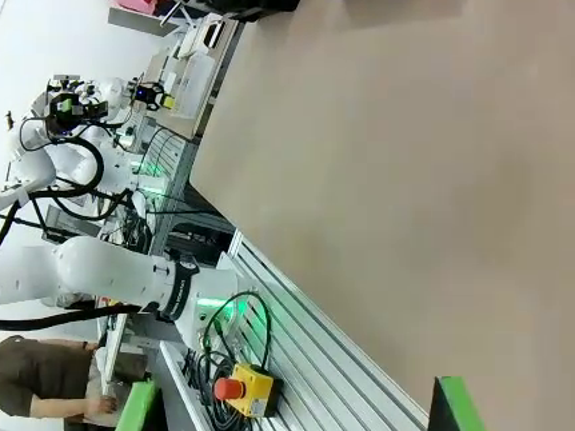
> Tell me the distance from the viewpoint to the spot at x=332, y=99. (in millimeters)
620 mm
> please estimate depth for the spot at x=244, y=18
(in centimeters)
99.5 cm
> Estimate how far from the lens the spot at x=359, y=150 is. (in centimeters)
52.9 cm
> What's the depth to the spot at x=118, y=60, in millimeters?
4442 mm
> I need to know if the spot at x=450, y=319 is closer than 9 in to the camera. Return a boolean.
False
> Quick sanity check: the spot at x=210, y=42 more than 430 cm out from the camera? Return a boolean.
False
